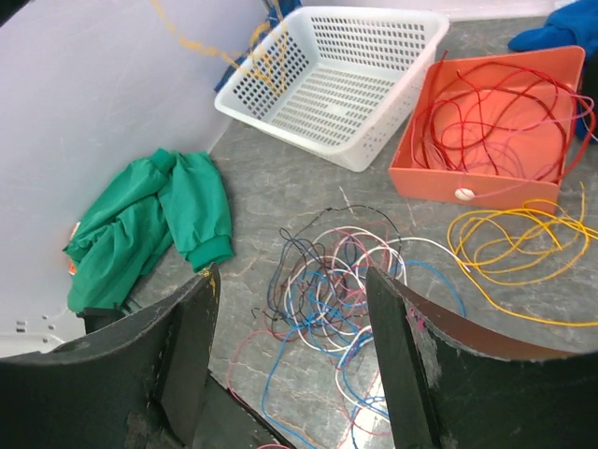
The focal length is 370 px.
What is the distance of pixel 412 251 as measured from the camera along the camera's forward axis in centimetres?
46.6

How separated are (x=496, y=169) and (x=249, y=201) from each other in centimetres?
38.9

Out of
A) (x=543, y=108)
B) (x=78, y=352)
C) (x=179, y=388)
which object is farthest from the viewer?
(x=543, y=108)

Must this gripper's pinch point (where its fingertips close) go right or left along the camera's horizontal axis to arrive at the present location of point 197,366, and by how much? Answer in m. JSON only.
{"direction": "left", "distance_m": 0.030}

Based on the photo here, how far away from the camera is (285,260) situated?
552 millimetres

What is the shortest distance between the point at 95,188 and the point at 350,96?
52.4cm

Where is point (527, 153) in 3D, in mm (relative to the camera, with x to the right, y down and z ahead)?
(288, -90, 453)

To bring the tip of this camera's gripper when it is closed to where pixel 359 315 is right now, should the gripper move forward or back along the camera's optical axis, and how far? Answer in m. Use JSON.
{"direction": "forward", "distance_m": 0.306}

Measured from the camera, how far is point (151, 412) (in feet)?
0.262

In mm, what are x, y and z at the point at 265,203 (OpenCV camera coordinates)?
(-54, -38, 632)

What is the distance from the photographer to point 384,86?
0.628 metres

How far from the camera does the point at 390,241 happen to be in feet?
1.584

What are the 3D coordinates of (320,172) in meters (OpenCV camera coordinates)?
(0.039, -0.088, 0.607)

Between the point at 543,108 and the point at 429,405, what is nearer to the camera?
the point at 429,405

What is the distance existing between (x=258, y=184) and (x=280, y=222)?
0.106 m

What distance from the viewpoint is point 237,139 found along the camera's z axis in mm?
763

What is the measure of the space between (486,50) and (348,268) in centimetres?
41.4

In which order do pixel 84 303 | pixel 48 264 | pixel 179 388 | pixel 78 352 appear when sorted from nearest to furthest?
pixel 78 352, pixel 179 388, pixel 84 303, pixel 48 264

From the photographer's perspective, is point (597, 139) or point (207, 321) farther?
point (597, 139)

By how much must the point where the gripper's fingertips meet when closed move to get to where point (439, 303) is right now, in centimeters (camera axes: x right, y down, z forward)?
(16.6, 6.9, 27.1)

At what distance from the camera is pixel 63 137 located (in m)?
0.651

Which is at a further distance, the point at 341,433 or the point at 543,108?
the point at 543,108

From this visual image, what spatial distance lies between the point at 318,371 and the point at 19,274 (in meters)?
0.588

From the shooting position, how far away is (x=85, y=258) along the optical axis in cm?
62.0

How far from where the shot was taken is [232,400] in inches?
18.81

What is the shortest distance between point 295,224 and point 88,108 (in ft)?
1.468

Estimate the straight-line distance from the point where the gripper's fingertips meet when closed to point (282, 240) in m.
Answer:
0.425
